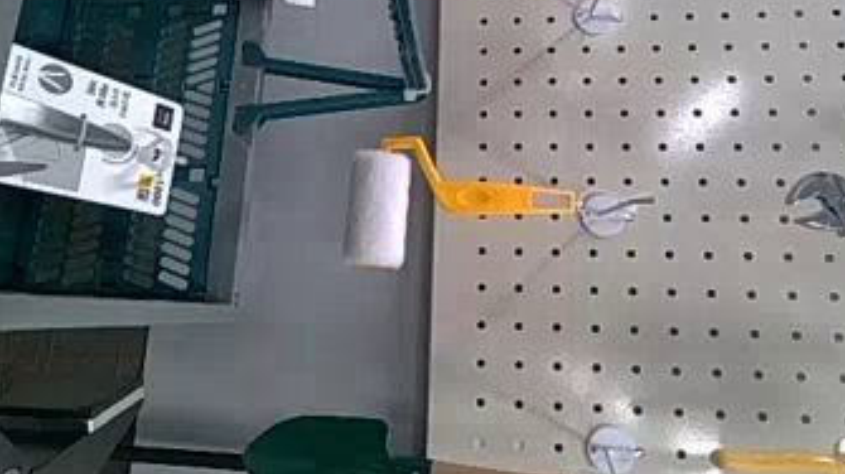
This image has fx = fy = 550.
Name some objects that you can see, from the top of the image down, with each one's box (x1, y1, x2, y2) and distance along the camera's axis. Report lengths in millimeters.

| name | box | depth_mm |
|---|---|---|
| yellow handled tool | [383, 136, 578, 214] | 376 |
| yellow paint roller | [343, 136, 578, 270] | 366 |
| metal pegboard hook | [578, 192, 656, 237] | 430 |

